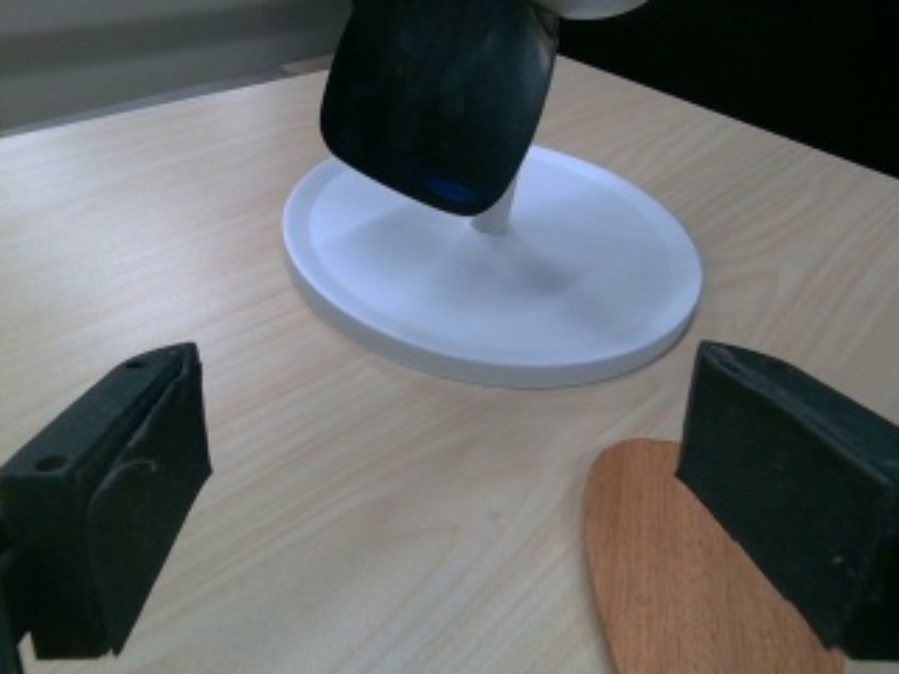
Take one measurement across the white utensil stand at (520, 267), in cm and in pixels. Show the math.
True span ≈ 19.6 cm
Opposite edges: (296, 283), (697, 256)
Apparent span = sqrt((697 - 296)^2 + (283 - 256)^2) = 402 px
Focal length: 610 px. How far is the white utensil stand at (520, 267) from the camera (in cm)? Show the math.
Depth = focal length * true span / apparent span = 610 * 19.6 / 402 = 29.7 cm
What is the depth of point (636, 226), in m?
0.320
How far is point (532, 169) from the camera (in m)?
0.358
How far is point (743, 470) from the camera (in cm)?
8.2
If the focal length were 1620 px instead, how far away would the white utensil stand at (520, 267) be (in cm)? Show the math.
Depth = focal length * true span / apparent span = 1620 * 19.6 / 402 = 79.0 cm
